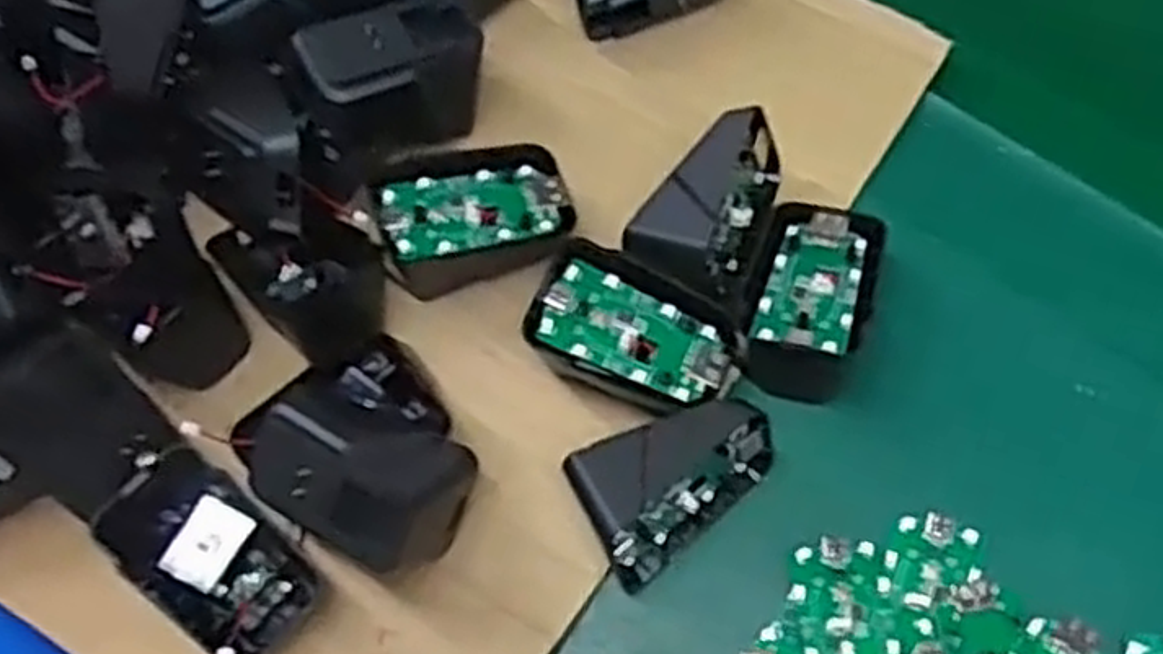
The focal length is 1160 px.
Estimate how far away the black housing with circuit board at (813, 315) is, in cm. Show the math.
Endpoints: (842, 210), (781, 398)
True size ≈ 7.0 cm
Apparent size = √((842 − 781)² + (398 − 210)²) = 198 px
Distance from the camera = focal length × true size / apparent size = 1160 × 7.0 / 198 = 41.0 cm
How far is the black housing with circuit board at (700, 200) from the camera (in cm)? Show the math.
Endpoints: (762, 109), (663, 275)
True size ≈ 7.0 cm
Apparent size = √((762 − 663)² + (275 − 109)²) = 193 px
Distance from the camera = focal length × true size / apparent size = 1160 × 7.0 / 193 = 42.1 cm
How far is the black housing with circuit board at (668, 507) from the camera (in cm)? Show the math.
Endpoints: (588, 519), (771, 428)
True size ≈ 6.8 cm
Apparent size = √((771 − 588)² + (519 − 428)²) = 204 px
Distance from the camera = focal length × true size / apparent size = 1160 × 6.8 / 204 = 38.7 cm
